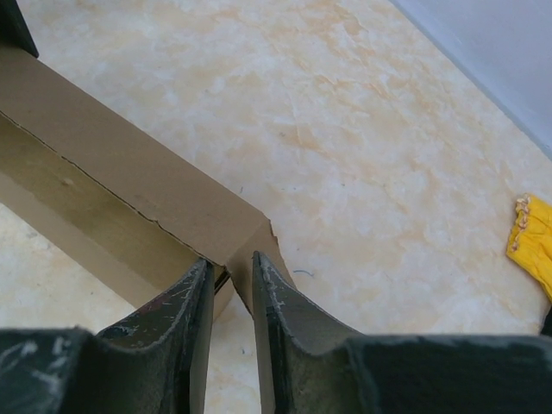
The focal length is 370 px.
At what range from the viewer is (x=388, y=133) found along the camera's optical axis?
0.45 meters

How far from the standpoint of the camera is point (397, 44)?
1.654ft

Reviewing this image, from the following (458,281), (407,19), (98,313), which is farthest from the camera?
(407,19)

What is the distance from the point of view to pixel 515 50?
469 millimetres

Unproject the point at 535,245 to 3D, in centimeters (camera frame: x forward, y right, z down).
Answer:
(40.6, 26.6, 4.0)

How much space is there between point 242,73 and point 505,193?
13.09 inches

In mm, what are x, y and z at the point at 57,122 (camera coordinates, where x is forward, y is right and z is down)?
(162, -100, -38)

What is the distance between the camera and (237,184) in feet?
1.27

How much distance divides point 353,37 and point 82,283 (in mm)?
435

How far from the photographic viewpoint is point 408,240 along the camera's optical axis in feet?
1.31

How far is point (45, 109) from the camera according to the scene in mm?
164

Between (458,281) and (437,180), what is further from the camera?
(437,180)

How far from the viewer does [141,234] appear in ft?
0.55

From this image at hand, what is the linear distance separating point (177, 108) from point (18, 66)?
0.775 feet

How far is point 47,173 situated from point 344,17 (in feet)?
1.50

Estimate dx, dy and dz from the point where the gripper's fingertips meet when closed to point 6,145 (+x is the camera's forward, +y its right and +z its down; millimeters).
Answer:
(23, -115, -52)

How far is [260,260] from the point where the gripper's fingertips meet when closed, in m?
0.02

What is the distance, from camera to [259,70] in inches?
17.63

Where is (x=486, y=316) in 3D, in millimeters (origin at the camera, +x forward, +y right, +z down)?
(385, 208, 108)

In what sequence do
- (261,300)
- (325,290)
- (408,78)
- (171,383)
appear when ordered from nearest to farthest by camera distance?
(171,383), (261,300), (325,290), (408,78)

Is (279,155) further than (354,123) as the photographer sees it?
No

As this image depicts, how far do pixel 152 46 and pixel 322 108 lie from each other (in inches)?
8.48

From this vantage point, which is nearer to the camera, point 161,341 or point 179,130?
point 161,341

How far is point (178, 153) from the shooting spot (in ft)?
1.27

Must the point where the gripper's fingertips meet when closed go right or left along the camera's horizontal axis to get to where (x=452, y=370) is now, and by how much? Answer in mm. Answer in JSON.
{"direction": "right", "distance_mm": 32}

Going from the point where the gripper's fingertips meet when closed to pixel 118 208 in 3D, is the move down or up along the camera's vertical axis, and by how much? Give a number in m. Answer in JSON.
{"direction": "up", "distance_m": 0.021}

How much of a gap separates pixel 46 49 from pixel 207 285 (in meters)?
0.43
